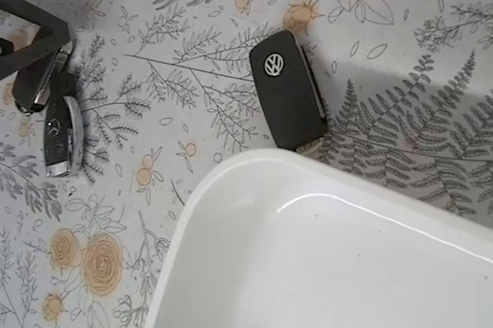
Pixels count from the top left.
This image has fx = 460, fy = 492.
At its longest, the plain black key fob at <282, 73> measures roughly 0.063 m.
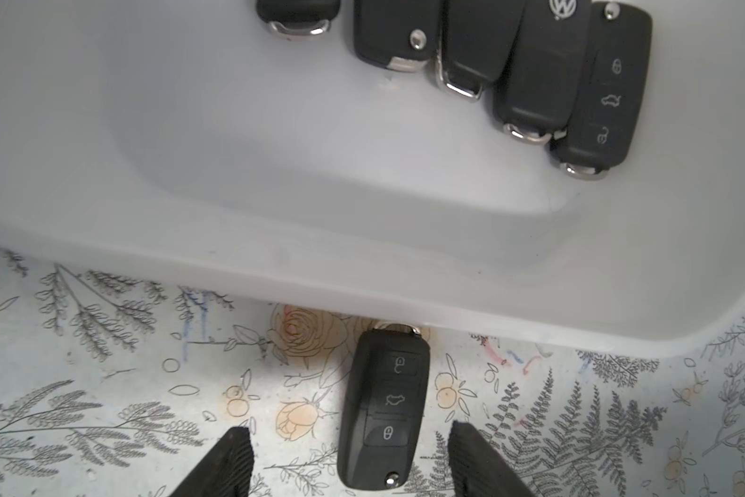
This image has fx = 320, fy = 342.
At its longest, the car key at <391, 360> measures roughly 0.065 m.
